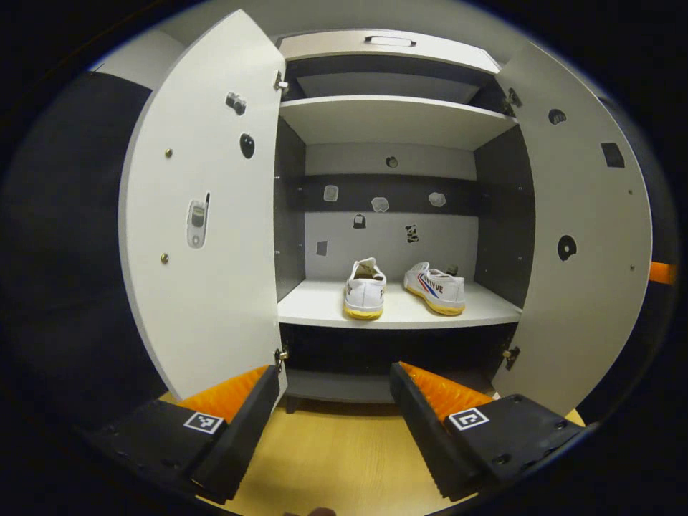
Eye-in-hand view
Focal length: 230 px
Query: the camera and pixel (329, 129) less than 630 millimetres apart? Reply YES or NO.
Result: YES
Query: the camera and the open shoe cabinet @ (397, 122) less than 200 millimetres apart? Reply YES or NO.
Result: NO
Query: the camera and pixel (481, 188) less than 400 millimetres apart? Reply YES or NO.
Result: NO
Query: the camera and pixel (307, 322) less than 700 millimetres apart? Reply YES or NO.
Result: YES
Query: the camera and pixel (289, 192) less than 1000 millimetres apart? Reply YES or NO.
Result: YES
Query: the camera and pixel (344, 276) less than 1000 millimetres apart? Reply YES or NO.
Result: YES
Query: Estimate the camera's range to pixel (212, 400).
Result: 79 millimetres
